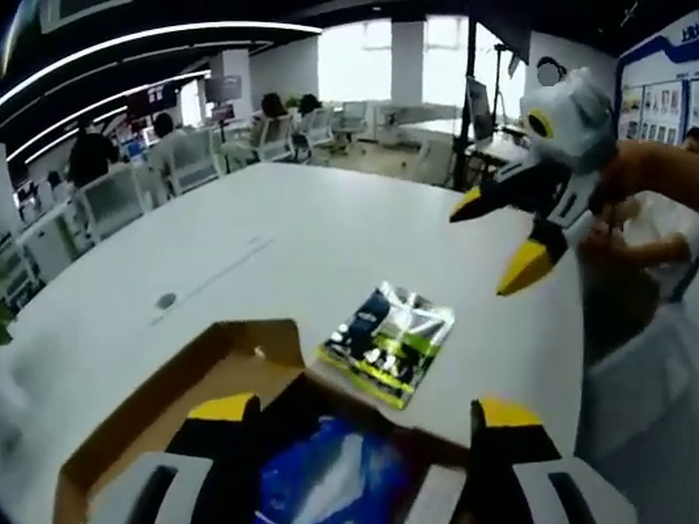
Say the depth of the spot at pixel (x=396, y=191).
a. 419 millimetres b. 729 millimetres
b
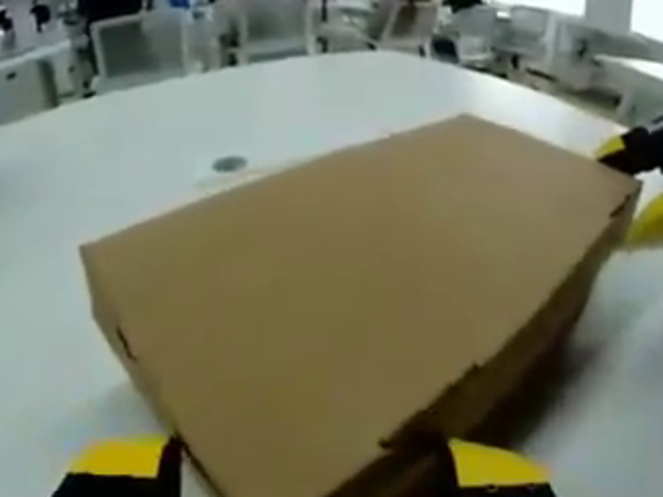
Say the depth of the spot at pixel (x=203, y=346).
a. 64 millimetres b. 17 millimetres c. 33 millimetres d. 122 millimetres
d
